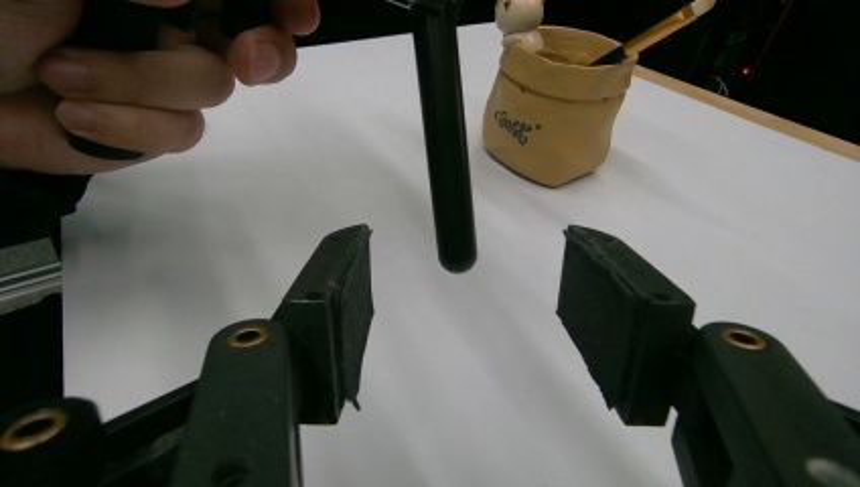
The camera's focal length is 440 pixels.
Input: What's the tan bag-shaped cup at pixel x=554, y=104's width? Tell me briefly.
Output: It measures about 2.9in.
